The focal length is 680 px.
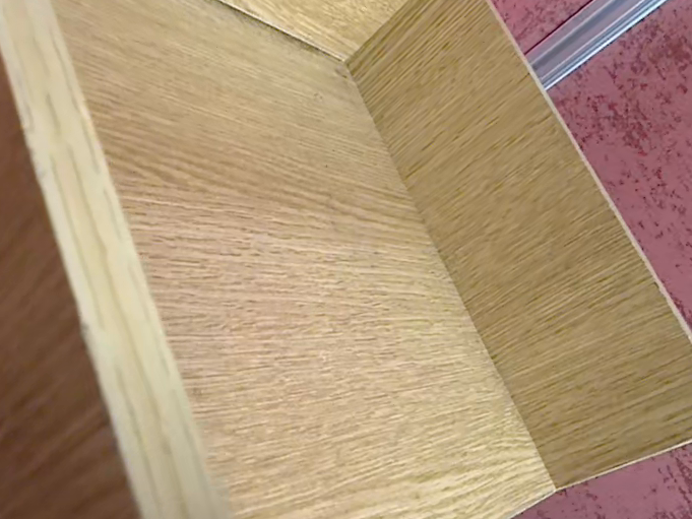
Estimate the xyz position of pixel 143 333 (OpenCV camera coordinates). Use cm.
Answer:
(-2.3, 0.8, 7.2)

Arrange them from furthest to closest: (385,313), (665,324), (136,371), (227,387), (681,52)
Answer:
(681,52), (665,324), (385,313), (227,387), (136,371)

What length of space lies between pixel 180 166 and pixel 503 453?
190 millimetres

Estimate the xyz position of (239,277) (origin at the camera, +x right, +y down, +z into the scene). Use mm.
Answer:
(-38, 6, 232)

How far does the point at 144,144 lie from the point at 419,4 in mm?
222

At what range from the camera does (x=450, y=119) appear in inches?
15.30

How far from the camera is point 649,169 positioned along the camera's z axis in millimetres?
765

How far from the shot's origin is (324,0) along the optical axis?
368mm

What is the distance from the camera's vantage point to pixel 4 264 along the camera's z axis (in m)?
0.075

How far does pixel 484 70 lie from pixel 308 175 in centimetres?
12.2

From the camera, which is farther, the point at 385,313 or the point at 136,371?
the point at 385,313

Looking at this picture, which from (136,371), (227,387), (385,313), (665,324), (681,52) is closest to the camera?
(136,371)

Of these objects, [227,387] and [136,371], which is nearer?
[136,371]

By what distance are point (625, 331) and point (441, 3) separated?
0.183 metres

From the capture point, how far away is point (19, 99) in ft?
0.247

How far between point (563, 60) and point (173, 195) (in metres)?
0.648

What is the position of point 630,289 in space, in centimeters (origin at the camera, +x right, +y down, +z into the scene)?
(12.0, 1.5, 34.1)

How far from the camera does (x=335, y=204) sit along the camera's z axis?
318 millimetres

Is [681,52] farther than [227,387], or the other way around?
[681,52]

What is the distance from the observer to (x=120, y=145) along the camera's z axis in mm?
216

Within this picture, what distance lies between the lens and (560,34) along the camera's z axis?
78.2cm

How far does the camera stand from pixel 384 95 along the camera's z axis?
409 mm

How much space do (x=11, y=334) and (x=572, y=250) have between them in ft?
1.029
